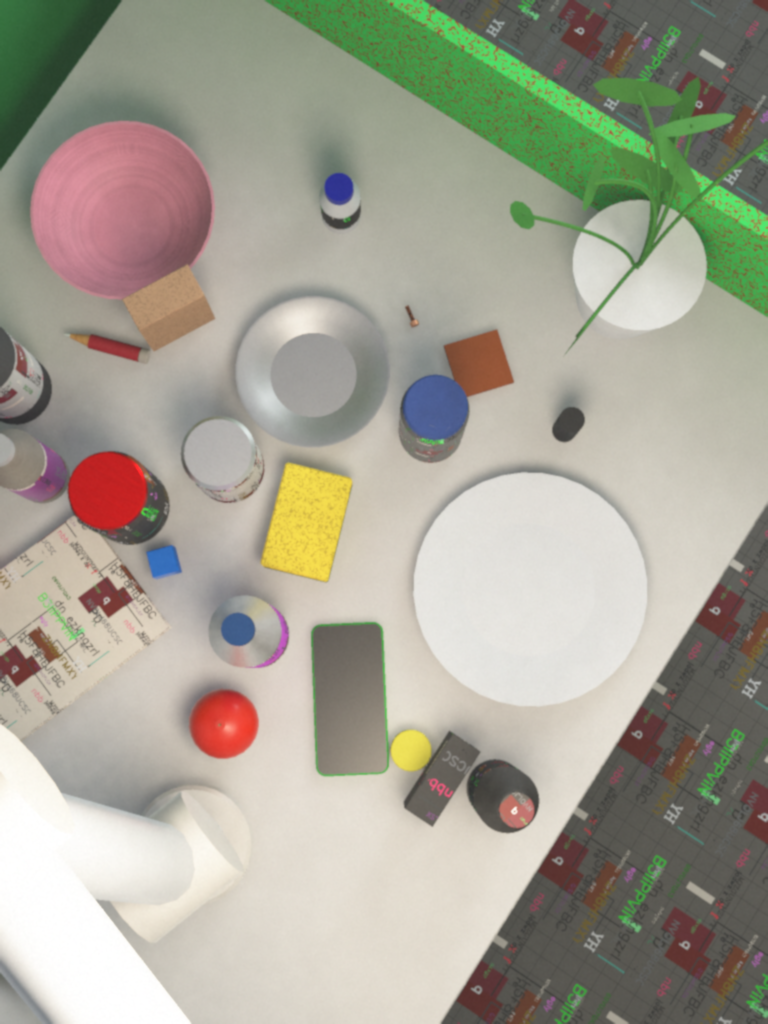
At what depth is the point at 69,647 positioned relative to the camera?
4.713 feet

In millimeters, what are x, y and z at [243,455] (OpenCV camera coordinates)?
(-138, -55, 1369)

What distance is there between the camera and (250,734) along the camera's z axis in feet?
4.585

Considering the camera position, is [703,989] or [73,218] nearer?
[73,218]

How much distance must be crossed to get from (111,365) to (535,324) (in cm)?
45.5

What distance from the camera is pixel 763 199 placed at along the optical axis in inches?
92.82

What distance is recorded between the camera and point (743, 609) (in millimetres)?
2278

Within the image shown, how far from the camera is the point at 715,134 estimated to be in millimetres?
2371

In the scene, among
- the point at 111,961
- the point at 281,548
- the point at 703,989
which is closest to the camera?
the point at 111,961

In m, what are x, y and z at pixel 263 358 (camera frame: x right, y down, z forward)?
(-0.128, -0.163, 1.484)

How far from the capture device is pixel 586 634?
1.453 m

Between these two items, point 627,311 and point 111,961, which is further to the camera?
point 627,311

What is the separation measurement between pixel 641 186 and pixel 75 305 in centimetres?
65.0

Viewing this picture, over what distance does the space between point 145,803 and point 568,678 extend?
454 millimetres

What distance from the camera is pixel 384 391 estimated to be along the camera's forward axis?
146.7cm

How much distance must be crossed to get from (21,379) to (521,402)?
51.5 centimetres

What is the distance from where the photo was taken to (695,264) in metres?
1.383
